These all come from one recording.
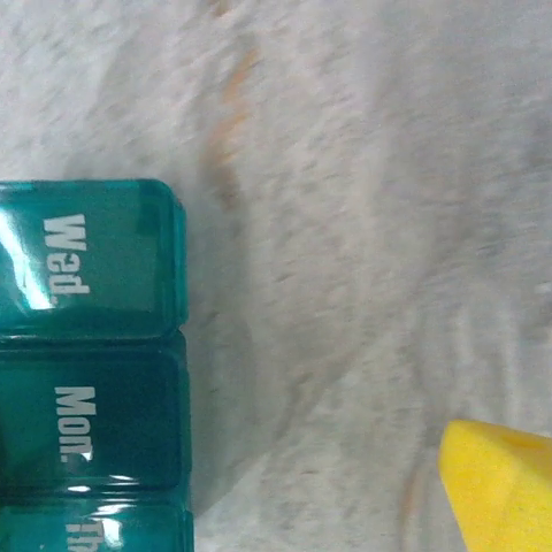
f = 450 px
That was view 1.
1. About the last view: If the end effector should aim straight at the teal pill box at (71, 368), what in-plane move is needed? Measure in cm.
left: 3 cm, up: 2 cm
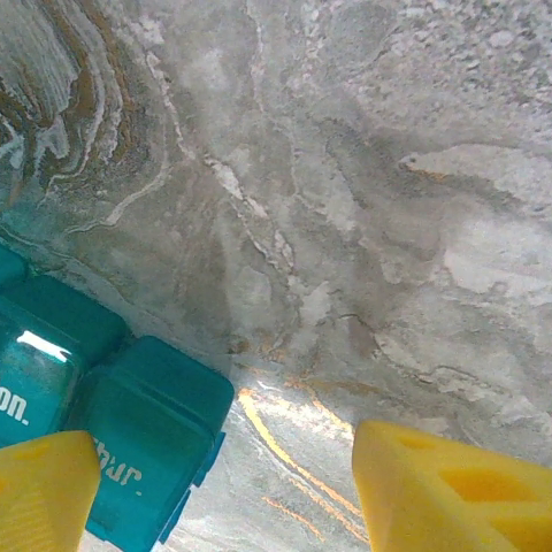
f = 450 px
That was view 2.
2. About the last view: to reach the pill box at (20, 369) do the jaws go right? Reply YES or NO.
NO
